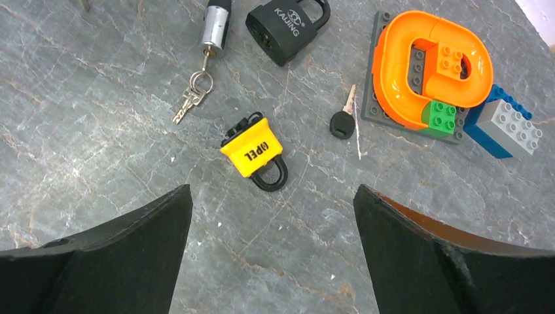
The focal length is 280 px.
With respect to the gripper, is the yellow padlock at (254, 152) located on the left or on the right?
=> left
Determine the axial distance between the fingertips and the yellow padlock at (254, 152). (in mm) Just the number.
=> 77
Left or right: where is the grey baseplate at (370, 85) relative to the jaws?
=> right
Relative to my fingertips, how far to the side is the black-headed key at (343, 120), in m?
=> right: 0.072
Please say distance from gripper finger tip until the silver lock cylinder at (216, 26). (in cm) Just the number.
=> 17.5
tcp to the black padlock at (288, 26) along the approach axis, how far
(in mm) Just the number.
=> 182
